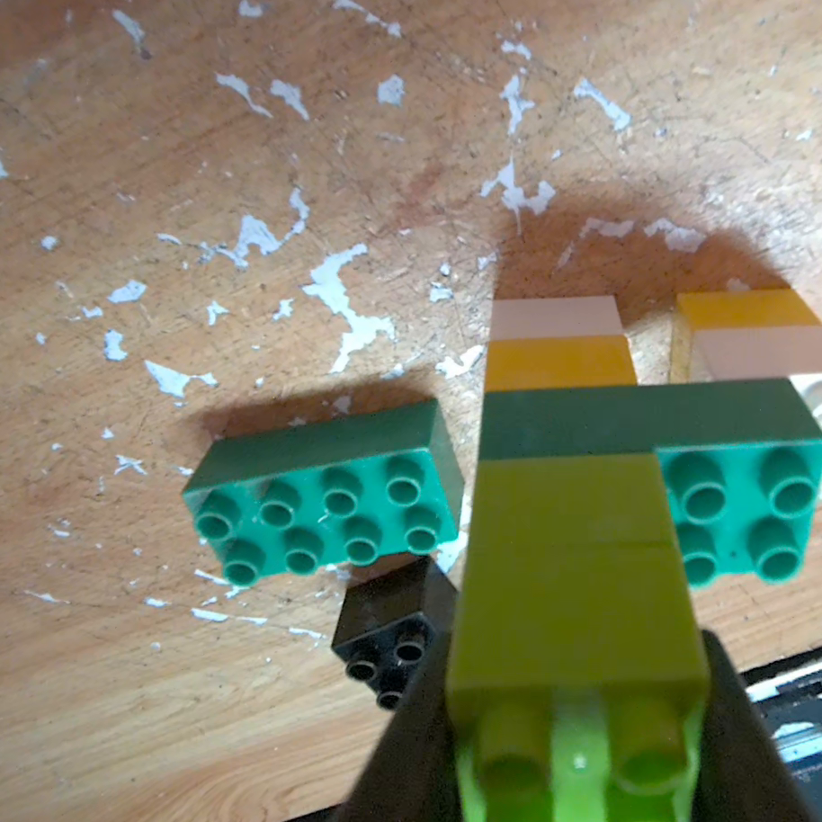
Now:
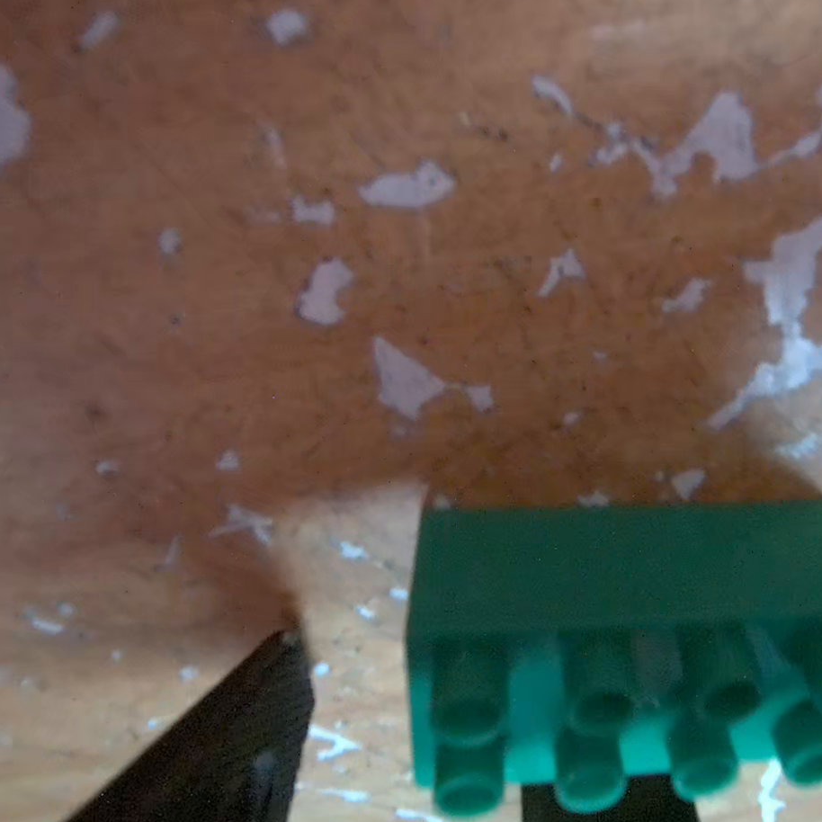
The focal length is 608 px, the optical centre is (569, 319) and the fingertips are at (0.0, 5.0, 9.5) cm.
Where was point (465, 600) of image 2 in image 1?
[214, 477]
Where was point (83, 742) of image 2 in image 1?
[102, 599]
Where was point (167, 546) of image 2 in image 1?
[98, 482]
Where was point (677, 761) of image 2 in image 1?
[346, 535]
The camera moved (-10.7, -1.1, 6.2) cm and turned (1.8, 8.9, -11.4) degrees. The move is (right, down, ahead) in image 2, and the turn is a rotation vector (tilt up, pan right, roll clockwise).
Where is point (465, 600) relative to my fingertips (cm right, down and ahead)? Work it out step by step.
Match in image 1: (214, 477)
Lens distortion: small
Without the rotation = (214, 477) rotated by (-1.8, -8.9, 11.4) degrees = (40, 424)
Parallax in x = 40 - 465 = -425 px
Pixels from centre = 40 - 569 = -529 px
Depth = (focal length · move right - pixels from centre · move ahead) / parallax = (608 · (-10.7) - (-529) · 6.2) / (-425) = (-6505.6 - (-3279.8)) / (-425) = -3225.8 / (-425) = 7.6 cm
Right of the camera ≈ -1.3 cm
Down from the camera ≈ 3.3 cm
From the fingertips = (right, down, depth) - fingertips = (-1.3, 3.3, 7.6) - (0.0, 5.0, 9.5) = (-1.3, -1.7, -1.9) cm
Between the fingers? no
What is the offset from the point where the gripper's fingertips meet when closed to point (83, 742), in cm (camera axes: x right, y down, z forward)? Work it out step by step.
Match in image 1: (102, 599)
Lens distortion: small
Without the rotation = (102, 599) rotated by (-1.8, -8.9, 11.4) degrees = (-139, 543)
Parallax in x = -139 - 83 = -222 px
Pixels from centre = -139 - 569 = -708 px
Depth = (focal length · move right - pixels from centre · move ahead) / parallax = (608 · (-10.7) - (-708) · 6.2) / (-222) = (-6505.6 - (-4389.6)) / (-222) = -2116 / (-222) = 9.5 cm
Right of the camera ≈ -7.7 cm
Down from the camera ≈ 6.3 cm
From the fingertips = (right, down, depth) - fingertips = (-7.7, 6.3, 9.5) - (0.0, 5.0, 9.5) = (-7.7, 1.3, 0.0) cm
Between the fingers? no
